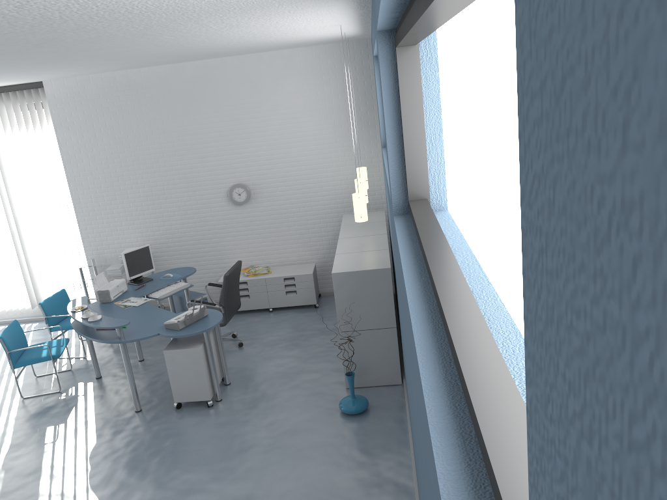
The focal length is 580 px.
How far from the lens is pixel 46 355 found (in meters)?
5.97

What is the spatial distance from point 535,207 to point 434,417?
1157 millimetres

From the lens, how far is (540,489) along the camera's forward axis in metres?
0.24

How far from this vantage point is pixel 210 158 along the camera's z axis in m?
7.44

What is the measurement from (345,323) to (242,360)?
1584mm

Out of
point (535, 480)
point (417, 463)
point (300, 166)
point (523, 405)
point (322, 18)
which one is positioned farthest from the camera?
point (300, 166)

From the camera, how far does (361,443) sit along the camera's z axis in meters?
4.55

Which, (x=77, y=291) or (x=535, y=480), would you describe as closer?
(x=535, y=480)

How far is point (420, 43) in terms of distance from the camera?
294 centimetres

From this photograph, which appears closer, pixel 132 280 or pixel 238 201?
pixel 132 280

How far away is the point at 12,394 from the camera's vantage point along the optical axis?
609 cm

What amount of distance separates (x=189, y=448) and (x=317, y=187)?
3765 millimetres

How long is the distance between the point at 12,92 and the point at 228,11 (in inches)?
217

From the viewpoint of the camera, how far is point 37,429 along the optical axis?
17.6ft

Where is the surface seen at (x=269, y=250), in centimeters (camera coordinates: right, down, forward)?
(-86, 1, 775)

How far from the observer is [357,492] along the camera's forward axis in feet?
13.2

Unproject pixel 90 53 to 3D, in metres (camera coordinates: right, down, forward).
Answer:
(-1.97, -1.60, 4.70)

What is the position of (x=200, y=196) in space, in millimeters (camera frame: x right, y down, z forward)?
(-1750, -706, 7589)

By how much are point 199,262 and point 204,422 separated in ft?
10.3

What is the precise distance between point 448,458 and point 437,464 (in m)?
0.03

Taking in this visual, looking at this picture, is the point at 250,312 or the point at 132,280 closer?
the point at 132,280

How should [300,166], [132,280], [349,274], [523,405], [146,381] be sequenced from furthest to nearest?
1. [300,166]
2. [132,280]
3. [146,381]
4. [349,274]
5. [523,405]

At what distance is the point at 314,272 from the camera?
7.55 m
